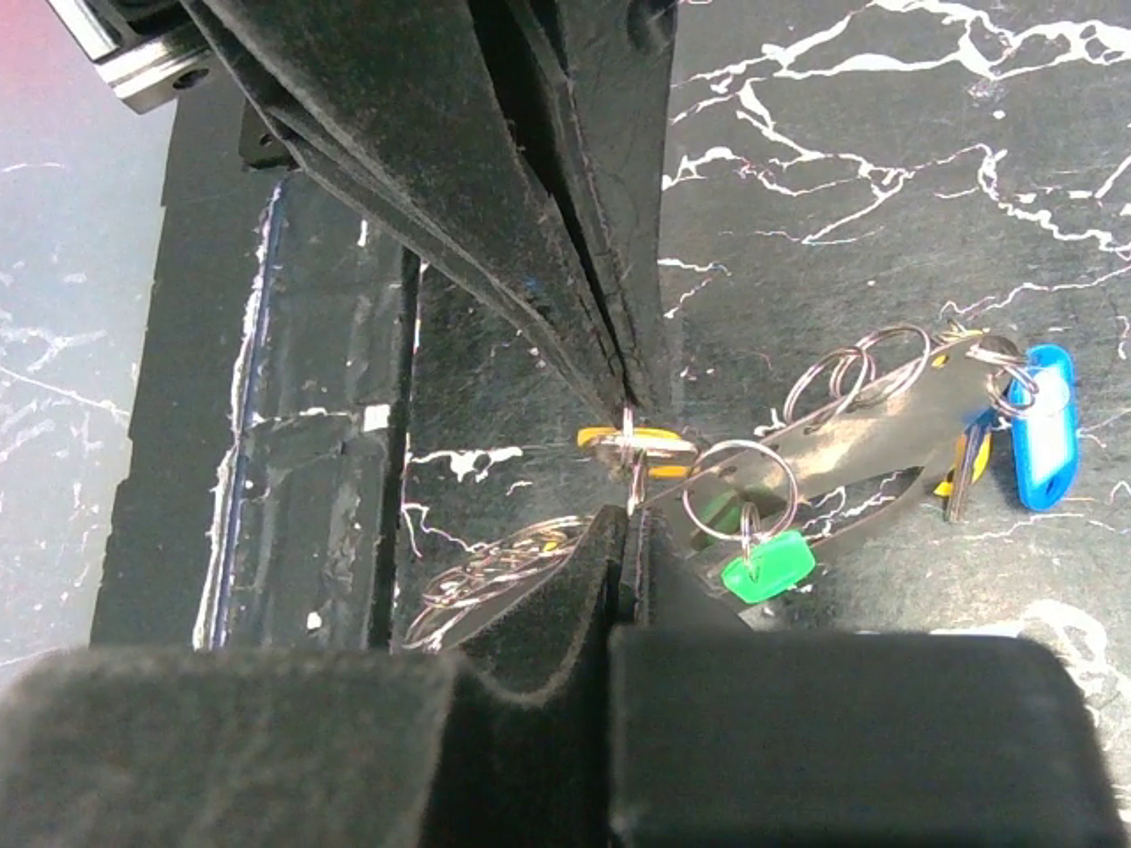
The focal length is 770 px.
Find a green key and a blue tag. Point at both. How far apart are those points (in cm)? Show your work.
Green key: pixel (785, 555), depth ≈ 19.0 cm
Blue tag: pixel (1045, 431), depth ≈ 19.9 cm
Difference in the image plane ≈ 7.6 cm
Depth difference = 19.9 - 19.0 = 0.9 cm
Total distance = √(difference in the image plane² + depth difference²) = √(7.6² + 0.9²) = 7.7 cm
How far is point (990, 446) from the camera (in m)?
0.218
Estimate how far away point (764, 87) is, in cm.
27.2
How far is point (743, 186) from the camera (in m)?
0.264
